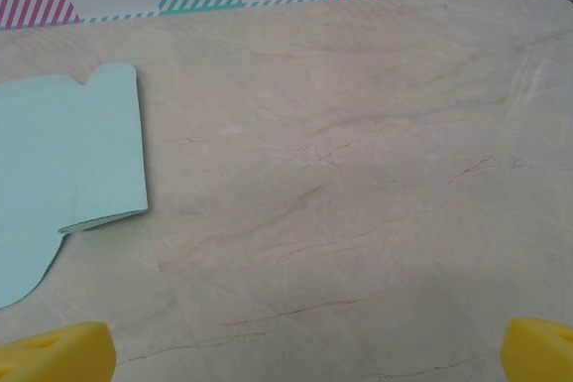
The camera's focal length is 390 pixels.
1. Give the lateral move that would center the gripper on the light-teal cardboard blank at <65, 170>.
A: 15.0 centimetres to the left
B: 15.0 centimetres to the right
A: 15.0 centimetres to the left
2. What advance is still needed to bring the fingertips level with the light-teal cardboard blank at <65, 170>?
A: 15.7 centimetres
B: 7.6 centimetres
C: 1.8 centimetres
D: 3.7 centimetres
A: 15.7 centimetres
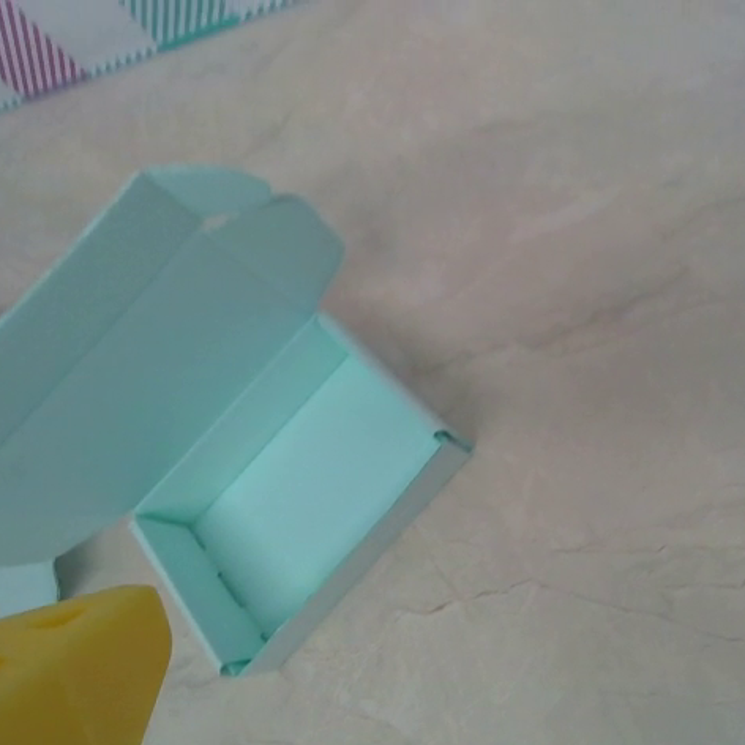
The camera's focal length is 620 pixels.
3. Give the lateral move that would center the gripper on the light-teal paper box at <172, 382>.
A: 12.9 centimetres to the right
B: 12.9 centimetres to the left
B: 12.9 centimetres to the left
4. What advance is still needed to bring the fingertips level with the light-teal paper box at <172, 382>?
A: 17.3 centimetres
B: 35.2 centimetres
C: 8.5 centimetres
A: 17.3 centimetres
